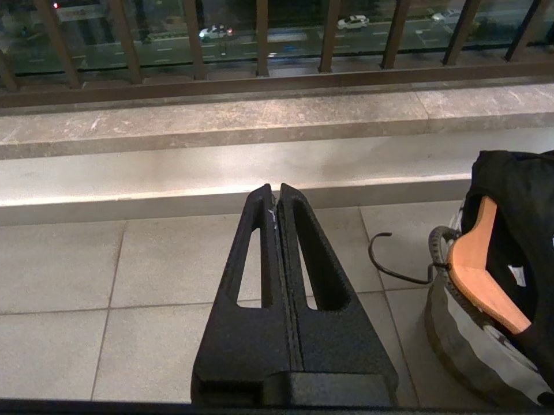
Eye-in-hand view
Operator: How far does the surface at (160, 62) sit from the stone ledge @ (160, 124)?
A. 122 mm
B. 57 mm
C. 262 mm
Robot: A
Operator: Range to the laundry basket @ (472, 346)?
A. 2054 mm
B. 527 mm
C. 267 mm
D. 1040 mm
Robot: B
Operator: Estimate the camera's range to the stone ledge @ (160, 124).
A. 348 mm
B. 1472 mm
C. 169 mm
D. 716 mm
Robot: D
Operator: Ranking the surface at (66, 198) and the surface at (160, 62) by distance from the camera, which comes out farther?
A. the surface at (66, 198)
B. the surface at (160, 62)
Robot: A
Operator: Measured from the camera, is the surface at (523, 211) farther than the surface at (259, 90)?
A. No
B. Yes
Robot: A
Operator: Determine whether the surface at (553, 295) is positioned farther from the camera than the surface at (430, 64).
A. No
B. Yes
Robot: A
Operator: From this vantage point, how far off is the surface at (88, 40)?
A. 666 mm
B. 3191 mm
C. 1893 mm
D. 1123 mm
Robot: A
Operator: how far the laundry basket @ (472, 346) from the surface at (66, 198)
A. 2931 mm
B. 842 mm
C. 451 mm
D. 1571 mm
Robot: B
